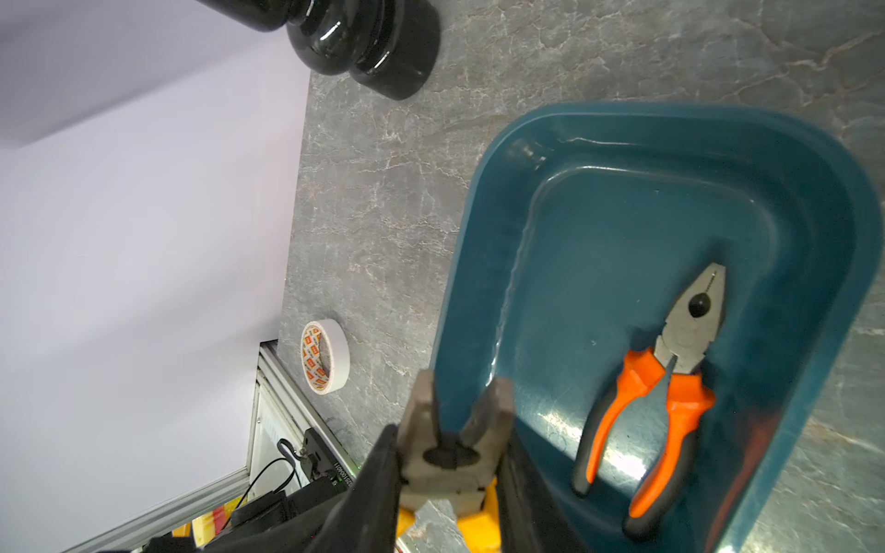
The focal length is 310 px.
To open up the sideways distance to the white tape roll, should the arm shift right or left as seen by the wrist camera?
right
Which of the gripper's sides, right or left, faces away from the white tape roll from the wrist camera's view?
right
